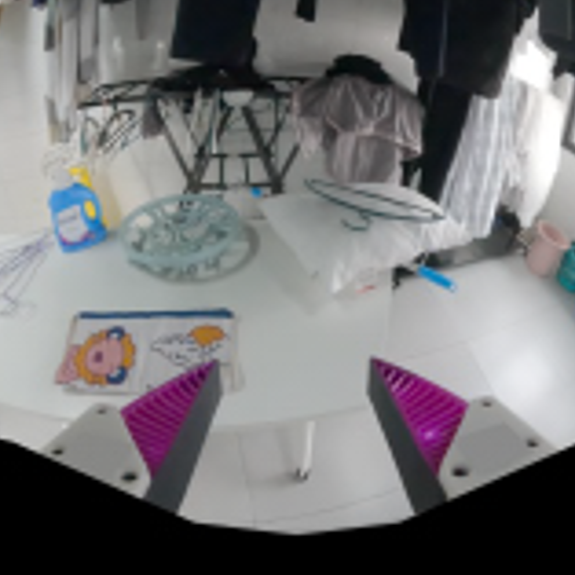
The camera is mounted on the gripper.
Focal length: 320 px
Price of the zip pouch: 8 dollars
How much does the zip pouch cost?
The zip pouch costs 8 dollars.
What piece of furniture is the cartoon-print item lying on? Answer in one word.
Table
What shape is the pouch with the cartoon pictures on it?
The pouch is rectangular.
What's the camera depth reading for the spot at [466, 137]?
It's 1.34 meters away.
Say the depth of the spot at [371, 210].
0.72 meters or so.
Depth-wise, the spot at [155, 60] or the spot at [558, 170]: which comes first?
The spot at [155, 60] sits closer.
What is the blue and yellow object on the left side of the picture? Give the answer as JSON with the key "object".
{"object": "bottle"}
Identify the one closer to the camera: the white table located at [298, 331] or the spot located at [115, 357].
The spot located at [115, 357] sits closer.
